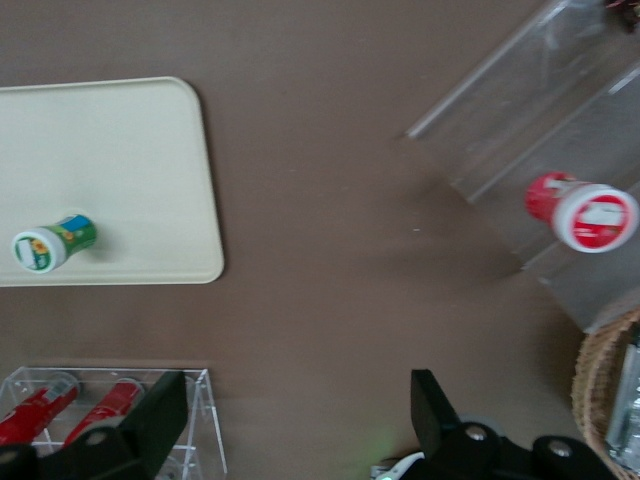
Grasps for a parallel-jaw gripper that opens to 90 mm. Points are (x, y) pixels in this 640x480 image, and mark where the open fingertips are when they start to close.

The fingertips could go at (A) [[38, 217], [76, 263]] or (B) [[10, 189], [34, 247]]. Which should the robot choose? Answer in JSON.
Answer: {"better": "A", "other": "finger_hits_object"}

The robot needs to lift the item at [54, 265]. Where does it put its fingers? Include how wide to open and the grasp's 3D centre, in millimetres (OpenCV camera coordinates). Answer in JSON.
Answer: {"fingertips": [[34, 217], [70, 268]], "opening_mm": 75, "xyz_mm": [-344, 4, 484]}

